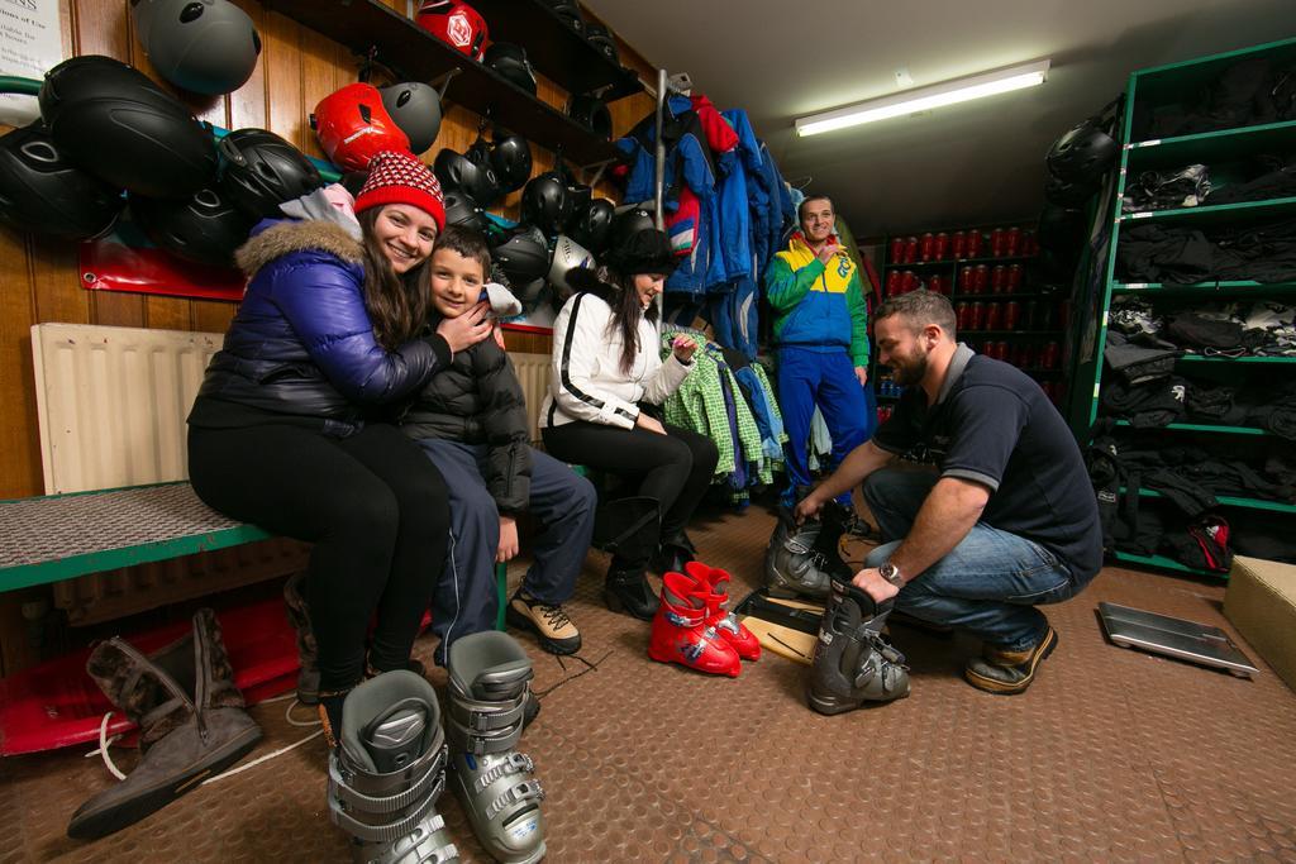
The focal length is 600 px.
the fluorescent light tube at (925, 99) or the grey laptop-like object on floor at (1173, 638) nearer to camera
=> That would be the grey laptop-like object on floor.
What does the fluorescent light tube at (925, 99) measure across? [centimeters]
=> About 10.4 cm across.
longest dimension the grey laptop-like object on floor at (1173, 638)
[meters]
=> 0.441 m.
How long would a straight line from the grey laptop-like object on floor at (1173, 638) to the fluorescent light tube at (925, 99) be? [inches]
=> Straight line: 101.3 in.
